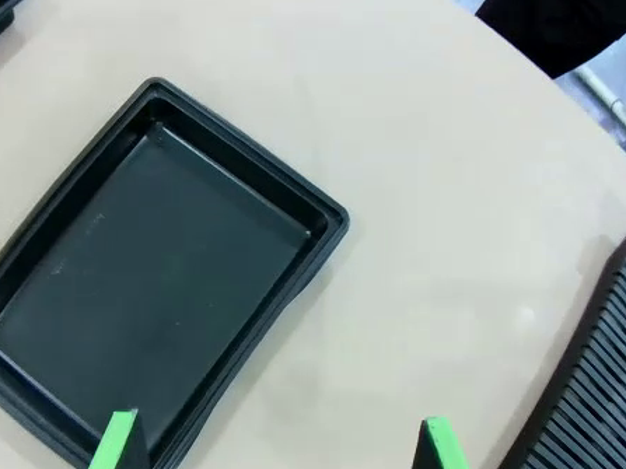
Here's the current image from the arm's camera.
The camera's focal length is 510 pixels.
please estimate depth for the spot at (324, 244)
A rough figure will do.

26 cm

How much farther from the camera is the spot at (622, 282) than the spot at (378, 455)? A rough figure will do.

4 cm

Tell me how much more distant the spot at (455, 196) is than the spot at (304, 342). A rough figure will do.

4 cm

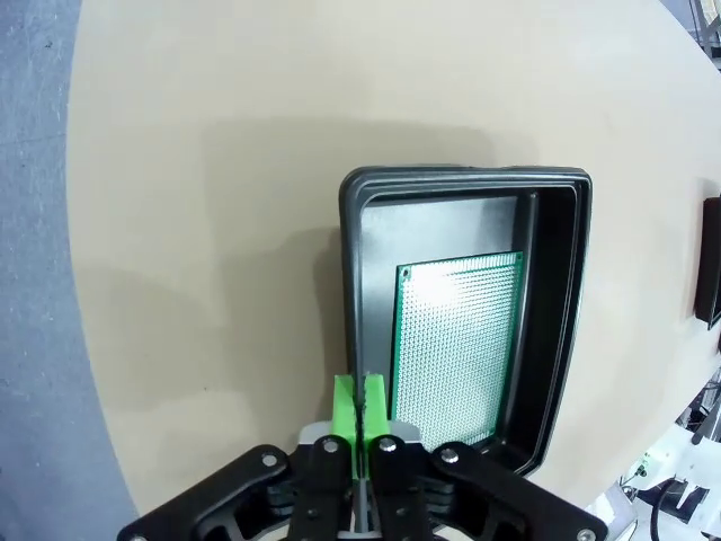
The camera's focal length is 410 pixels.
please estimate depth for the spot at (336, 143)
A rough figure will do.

16 cm

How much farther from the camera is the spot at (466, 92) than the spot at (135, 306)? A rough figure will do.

5 cm

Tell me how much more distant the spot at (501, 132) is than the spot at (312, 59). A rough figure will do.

5 cm

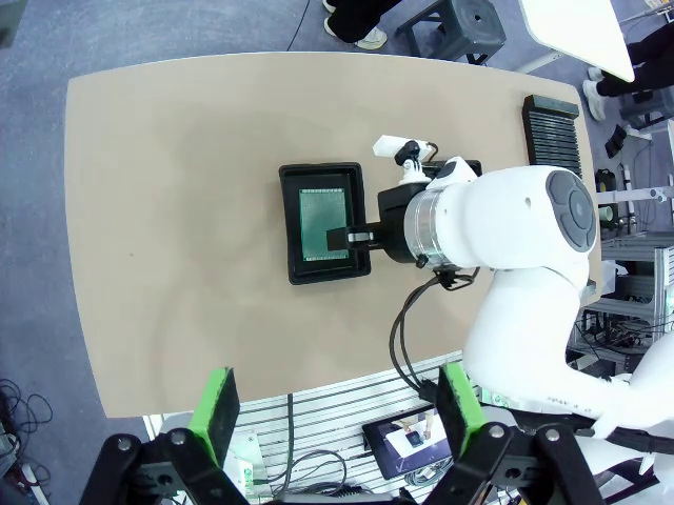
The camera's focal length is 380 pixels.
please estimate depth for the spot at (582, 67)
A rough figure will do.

208 cm

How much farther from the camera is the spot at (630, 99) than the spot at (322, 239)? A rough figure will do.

157 cm

